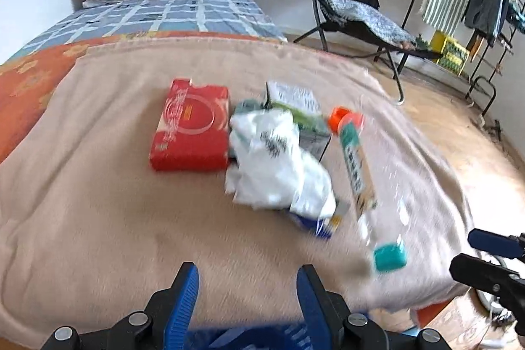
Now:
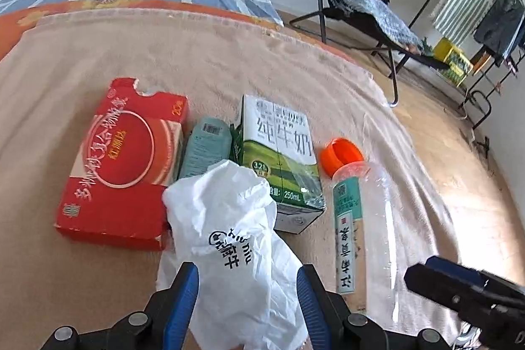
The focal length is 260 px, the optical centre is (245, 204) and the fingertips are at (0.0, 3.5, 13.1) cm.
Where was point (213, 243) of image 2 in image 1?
[263, 139]
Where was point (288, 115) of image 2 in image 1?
[299, 90]
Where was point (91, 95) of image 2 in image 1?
[157, 91]
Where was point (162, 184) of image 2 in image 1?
[223, 129]
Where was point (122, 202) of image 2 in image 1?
[197, 140]
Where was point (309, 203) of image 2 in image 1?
[320, 132]
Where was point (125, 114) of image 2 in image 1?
[188, 97]
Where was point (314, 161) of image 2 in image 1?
[320, 114]
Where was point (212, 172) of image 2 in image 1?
[256, 113]
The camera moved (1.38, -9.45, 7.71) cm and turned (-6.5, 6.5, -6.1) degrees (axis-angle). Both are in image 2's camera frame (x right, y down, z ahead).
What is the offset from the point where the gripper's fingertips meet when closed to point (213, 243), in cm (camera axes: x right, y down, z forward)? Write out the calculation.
In image 1: (263, 139)
Lens distortion: small
Without the rotation = (263, 139) rotated by (6.5, -6.5, 6.1) degrees = (242, 108)
Parallax in y = 108 - 243 = -135 px
Pixels from centre = 108 - 204 = -96 px
Depth = (focal length * move down - pixels from centre * move ahead) / parallax = (260 * (-9.45) - (-96) * 7.71) / (-135) = (-2457 - (-740.16)) / (-135) = -1716.84 / (-135) = 12.7 cm
Right of the camera = (x - centre x) * depth / focal length = (213 - 245) * 12.7 / 260 = -1.6 cm
Down from the camera = (y - centre y) * depth / focal length = (243 - 204) * 12.7 / 260 = 1.9 cm
From the fingertips = (right, down, depth) - fingertips = (-1.6, 1.9, 12.7) - (0.0, 3.5, 13.1) = (-1.6, -1.6, -0.4) cm
Between the fingers? maybe
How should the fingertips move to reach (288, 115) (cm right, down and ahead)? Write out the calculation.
In image 1: (299, 90)
Lens distortion: too large to triangulate
Depth ≈ 21.9 cm
Right of the camera ≈ 3.9 cm
Down from the camera ≈ -7.9 cm
From the fingertips = (right, down, depth) - fingertips = (3.9, -7.9, 21.9) - (0.0, 3.5, 13.1) = (3.9, -11.4, 8.8) cm
Between the fingers? no
